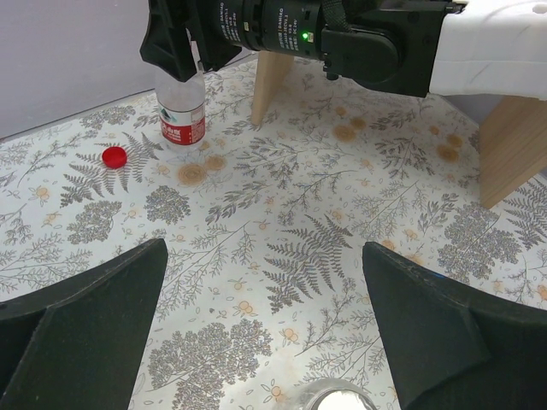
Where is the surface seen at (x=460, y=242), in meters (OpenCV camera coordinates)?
(0.278, 0.049, 0.477)

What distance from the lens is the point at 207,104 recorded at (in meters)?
0.557

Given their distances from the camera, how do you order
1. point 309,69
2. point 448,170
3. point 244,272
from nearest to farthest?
point 244,272, point 448,170, point 309,69

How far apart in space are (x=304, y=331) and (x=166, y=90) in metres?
0.329

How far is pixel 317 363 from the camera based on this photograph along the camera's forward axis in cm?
36.7

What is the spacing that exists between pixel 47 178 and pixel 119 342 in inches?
16.92

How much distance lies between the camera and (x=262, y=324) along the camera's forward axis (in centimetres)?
38.2

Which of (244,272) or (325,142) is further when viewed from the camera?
(325,142)

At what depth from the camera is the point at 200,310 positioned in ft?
1.249

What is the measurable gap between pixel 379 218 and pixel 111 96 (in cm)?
46.8

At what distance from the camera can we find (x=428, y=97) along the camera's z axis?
64.5 centimetres

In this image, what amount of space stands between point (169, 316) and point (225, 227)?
12.9 cm

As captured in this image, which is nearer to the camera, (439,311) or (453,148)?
(439,311)

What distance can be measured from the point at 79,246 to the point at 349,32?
371mm

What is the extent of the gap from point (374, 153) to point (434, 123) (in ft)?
0.517

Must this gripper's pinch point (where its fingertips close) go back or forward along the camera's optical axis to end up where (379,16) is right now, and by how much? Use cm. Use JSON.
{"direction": "forward", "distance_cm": 6.3}

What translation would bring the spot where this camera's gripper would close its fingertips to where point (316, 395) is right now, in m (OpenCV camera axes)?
(0.039, 0.123, 0.101)

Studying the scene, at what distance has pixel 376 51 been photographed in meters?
0.219

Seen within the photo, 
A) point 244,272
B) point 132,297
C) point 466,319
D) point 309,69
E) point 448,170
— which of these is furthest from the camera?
point 309,69

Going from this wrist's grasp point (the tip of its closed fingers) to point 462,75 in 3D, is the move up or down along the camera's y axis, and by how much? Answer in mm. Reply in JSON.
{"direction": "up", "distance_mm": 103}

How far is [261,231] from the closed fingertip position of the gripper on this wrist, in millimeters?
295

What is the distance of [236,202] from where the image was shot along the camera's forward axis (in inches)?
18.23

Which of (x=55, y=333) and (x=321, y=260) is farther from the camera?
(x=321, y=260)

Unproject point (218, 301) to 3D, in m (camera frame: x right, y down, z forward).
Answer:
(-0.056, 0.109, 0.389)

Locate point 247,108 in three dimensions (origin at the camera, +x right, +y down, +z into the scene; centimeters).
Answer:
(-3.3, -16.7, 56.4)

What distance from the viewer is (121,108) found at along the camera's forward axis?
0.528 m

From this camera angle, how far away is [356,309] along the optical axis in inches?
15.94
